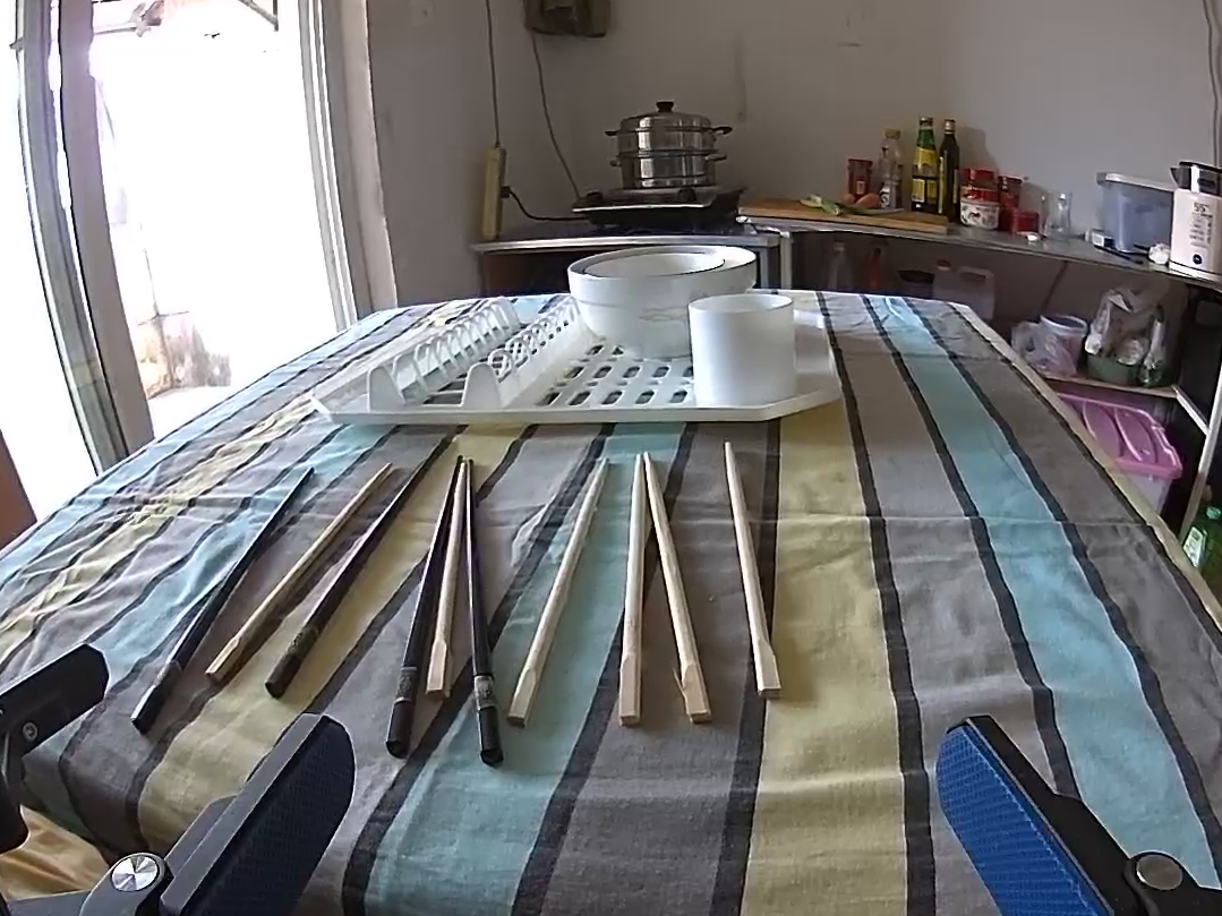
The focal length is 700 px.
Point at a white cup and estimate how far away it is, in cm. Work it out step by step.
Pixel: (742, 335)
Edge pixels: (693, 353), (794, 345)
Size in the image = sqrt((794 - 693)^2 + (353 - 345)^2) = 101 px
Real size: about 6.4 cm
Depth = focal length * real size / size in the image = 700 * 6.4 / 101 = 44.4 cm
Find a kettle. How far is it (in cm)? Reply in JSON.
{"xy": [1195, 212], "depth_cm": 93.5}
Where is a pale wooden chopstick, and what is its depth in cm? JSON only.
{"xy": [742, 529], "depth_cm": 31.8}
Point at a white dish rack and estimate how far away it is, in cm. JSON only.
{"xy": [484, 366], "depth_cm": 45.0}
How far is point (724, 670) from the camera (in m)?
0.24
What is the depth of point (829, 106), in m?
1.52
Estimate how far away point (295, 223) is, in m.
1.33
